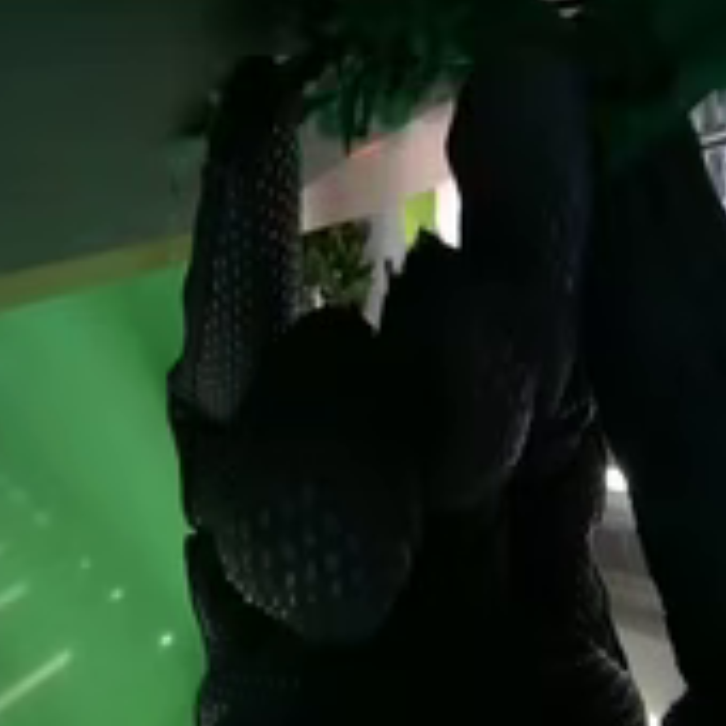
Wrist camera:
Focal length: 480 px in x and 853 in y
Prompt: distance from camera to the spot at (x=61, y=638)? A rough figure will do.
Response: It's roughly 1.03 metres from the lens.

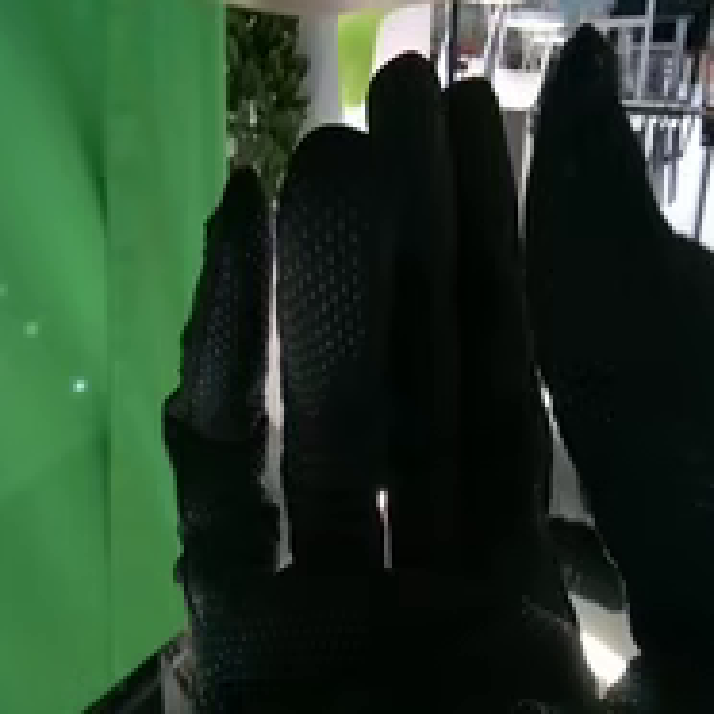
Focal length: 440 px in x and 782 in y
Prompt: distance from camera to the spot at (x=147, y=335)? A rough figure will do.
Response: It's roughly 1.20 metres from the lens.

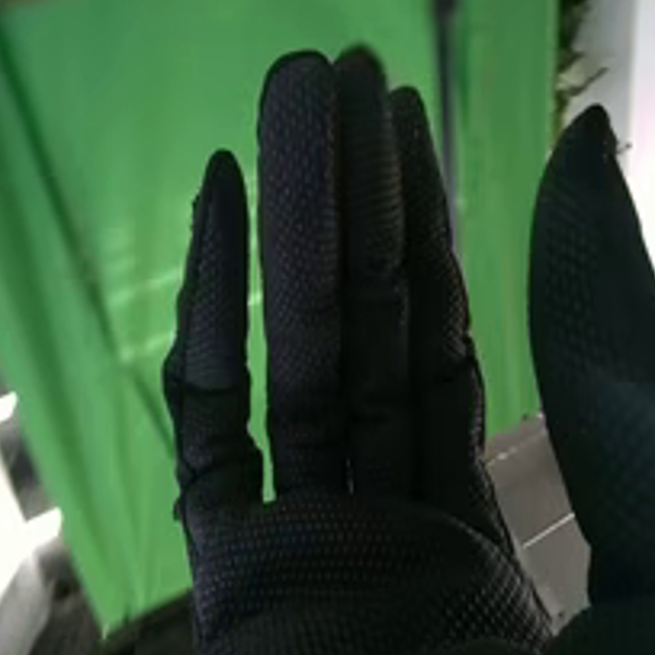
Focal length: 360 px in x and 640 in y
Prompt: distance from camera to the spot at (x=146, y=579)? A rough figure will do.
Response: It's roughly 1.38 metres from the lens.

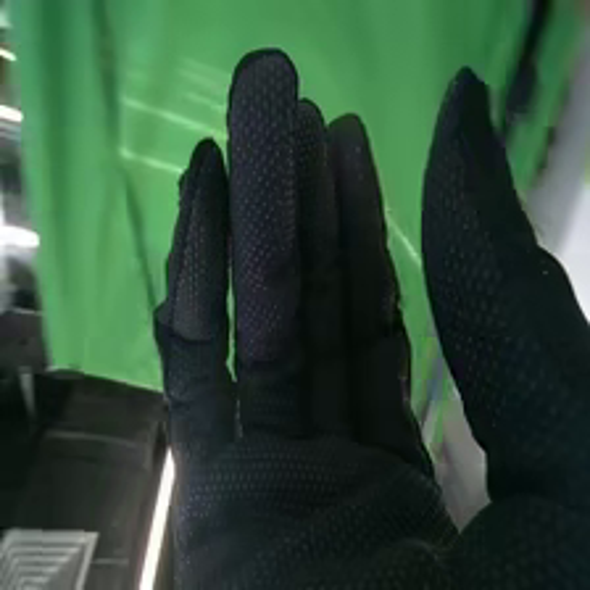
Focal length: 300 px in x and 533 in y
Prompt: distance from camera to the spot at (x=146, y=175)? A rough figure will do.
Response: It's roughly 1.09 metres from the lens.

